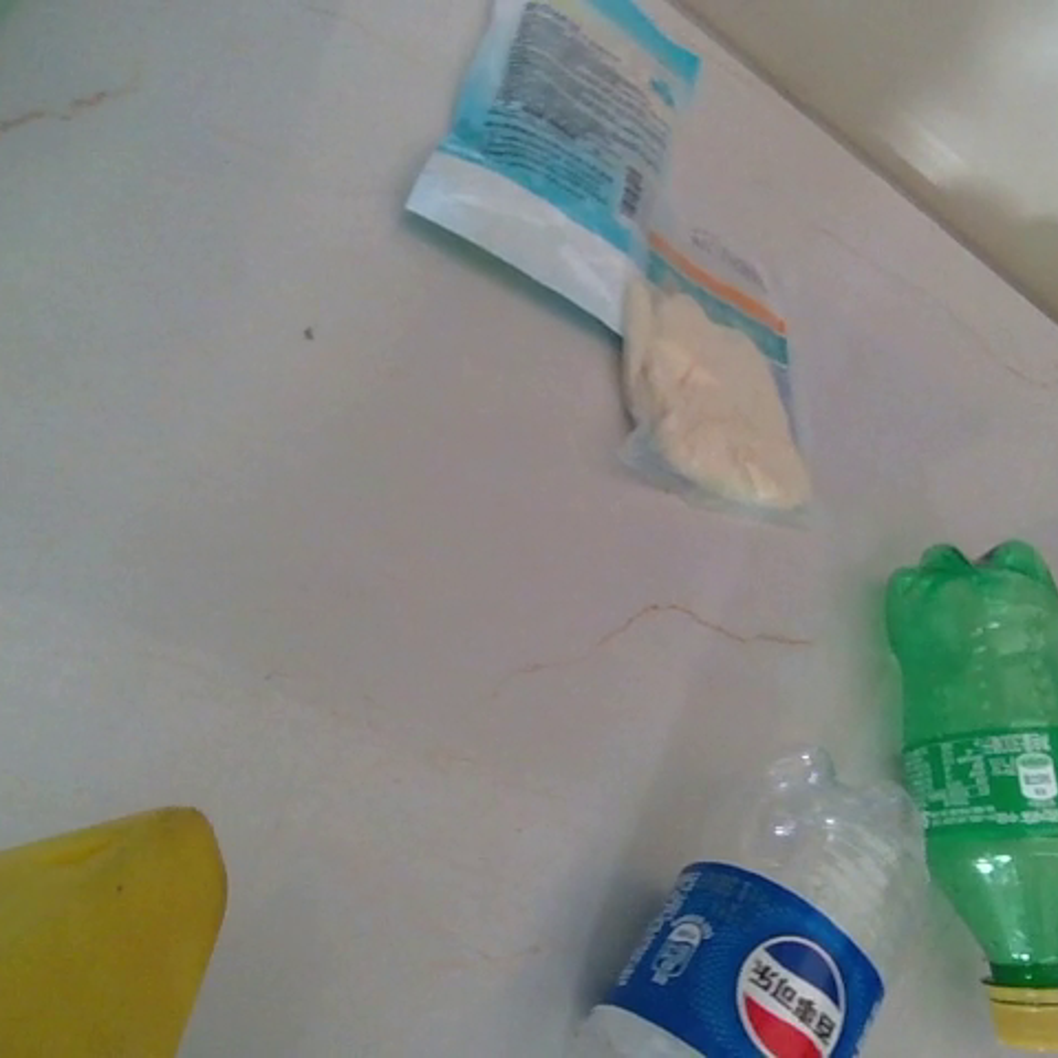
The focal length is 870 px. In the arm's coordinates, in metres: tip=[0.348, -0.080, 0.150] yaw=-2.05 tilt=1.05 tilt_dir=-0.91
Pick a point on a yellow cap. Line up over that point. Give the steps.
Yellow cap: pixel (1043, 1017)
Going straight down, the gripper lands at: (304, 903)
Error right in the picture ≈ 0.212 m
Error up in the picture ≈ -0.028 m
Picture right, in the arm's axes = (cos(yaw), sin(yaw)) = (cos(-2.05), sin(-2.05)) = (-0.461, -0.887)
Picture up, in the arm's axes = (-sin(yaw), cos(yaw)) = (0.887, -0.461)
Move = error right × picture right + error up × picture up = 0.212 × (-0.461, -0.887) + (-0.028) × (0.887, -0.461) = (-0.123, -0.175) m
Target = tip + move = (0.348, -0.080) + (-0.123, -0.175) = (0.225, -0.255) m
Distance to move = √((-0.123)² + (-0.175)²) = 0.214 m
Lined up before moving (within 0.02 m)? 0.214 ≥ 0.02, so no
